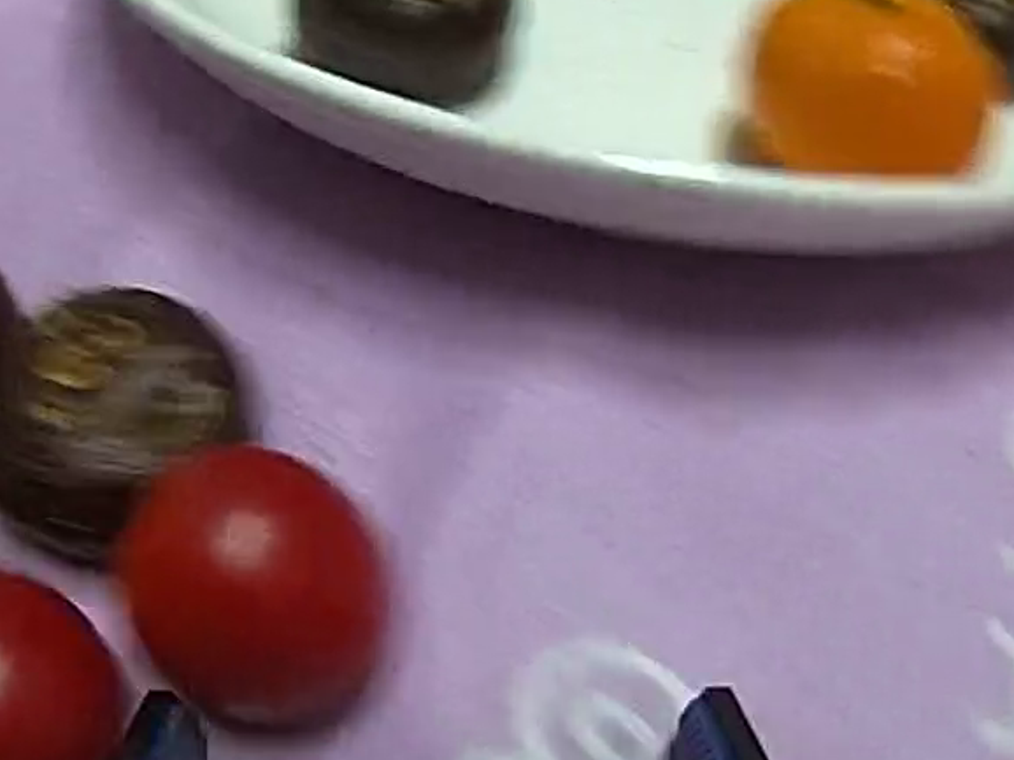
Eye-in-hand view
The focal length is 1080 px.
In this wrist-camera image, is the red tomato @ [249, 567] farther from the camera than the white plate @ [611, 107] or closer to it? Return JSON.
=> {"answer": "closer"}
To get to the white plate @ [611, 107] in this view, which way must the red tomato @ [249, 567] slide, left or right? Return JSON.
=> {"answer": "right"}
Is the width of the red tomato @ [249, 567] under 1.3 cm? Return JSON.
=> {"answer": false}
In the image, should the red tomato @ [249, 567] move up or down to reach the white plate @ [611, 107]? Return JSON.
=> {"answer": "up"}
